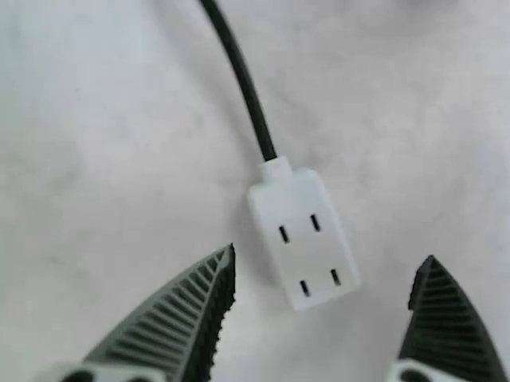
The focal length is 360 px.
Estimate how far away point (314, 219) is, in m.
0.134
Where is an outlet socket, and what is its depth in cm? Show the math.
Position in the image: (303, 239)
Endpoints: (272, 160), (328, 299)
Apparent size = √((328 − 272)² + (299 − 160)²) = 150 px
True size ≈ 5.9 cm
Depth = focal length × true size / apparent size = 360 × 5.9 / 150 = 14.2 cm
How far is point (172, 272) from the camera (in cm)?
14.4
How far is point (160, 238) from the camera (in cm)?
14.1
